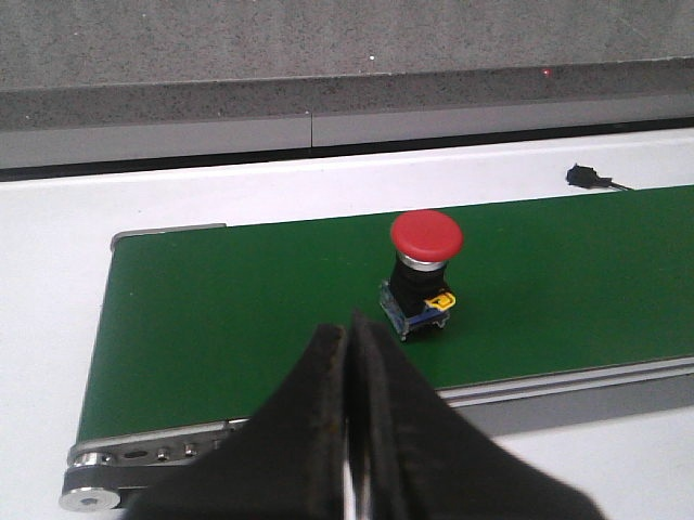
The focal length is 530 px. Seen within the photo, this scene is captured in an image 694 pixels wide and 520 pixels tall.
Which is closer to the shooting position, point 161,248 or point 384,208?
point 161,248

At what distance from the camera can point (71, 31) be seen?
536 mm

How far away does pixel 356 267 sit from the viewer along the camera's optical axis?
1.191ft

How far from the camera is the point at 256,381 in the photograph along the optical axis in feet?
0.98

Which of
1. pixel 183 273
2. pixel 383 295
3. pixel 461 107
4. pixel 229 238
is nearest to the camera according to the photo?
pixel 383 295

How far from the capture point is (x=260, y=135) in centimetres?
54.3

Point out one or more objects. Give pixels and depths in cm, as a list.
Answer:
- red button (423,272): 28.3 cm
- green belt (251,314): 33.3 cm

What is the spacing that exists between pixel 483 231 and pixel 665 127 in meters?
0.38

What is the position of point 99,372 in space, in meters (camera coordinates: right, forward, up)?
(-0.140, 0.301, -0.077)

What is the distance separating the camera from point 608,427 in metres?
0.35

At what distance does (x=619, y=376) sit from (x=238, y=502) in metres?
0.32

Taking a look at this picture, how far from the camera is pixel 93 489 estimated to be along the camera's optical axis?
0.26 metres

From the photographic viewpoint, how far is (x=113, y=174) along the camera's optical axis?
532 mm

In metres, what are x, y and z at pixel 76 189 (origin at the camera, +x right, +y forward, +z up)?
(-0.260, 0.514, 0.045)

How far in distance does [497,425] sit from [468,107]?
0.34m

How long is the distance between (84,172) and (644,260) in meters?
0.50

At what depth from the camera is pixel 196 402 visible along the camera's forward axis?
0.29m

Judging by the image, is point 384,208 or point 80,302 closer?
point 80,302
